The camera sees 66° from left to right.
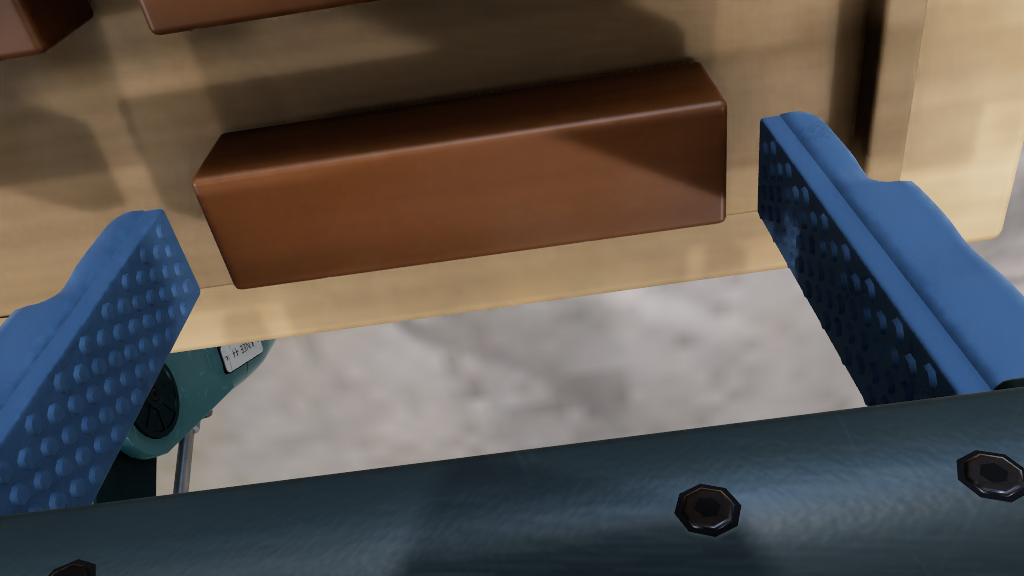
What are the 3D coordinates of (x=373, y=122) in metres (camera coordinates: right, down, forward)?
(-0.027, -0.033, 0.157)

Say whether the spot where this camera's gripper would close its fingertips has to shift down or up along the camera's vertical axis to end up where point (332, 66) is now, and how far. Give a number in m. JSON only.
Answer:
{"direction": "up", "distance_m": 0.029}

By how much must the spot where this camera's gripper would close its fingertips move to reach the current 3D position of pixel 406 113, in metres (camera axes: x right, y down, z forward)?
(-0.012, -0.020, 0.006)

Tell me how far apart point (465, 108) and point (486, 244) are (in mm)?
27

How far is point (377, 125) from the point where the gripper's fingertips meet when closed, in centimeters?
2.4

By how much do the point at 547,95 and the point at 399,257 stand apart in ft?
0.142

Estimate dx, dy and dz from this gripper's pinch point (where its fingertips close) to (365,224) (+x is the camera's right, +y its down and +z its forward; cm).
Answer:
(-1.9, 0.3, 0.2)

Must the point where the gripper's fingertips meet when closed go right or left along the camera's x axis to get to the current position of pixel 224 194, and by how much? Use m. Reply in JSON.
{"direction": "left", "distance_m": 0.045}

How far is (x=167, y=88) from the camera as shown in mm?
159

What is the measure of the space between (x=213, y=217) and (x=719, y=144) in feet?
0.316

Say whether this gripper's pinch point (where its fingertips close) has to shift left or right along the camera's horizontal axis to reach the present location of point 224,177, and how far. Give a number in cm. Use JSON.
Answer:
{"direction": "left", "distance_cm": 4.4}

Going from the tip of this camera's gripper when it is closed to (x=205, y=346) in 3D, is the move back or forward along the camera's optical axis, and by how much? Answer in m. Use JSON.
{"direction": "forward", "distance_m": 0.058}

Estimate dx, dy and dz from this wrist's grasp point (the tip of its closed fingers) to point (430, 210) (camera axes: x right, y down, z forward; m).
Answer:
(-0.006, 0.000, 0.000)

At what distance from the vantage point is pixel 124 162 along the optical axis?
16.8 cm

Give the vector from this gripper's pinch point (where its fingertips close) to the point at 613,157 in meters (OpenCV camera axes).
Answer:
(0.028, -0.009, -0.005)

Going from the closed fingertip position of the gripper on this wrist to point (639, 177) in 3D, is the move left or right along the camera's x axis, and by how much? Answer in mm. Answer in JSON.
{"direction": "right", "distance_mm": 33}

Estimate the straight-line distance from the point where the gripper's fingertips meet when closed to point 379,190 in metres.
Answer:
0.016

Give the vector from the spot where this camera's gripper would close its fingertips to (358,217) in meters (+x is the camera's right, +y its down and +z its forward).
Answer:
(-0.020, 0.001, 0.001)

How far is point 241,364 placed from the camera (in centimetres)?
82.8

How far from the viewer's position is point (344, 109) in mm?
163
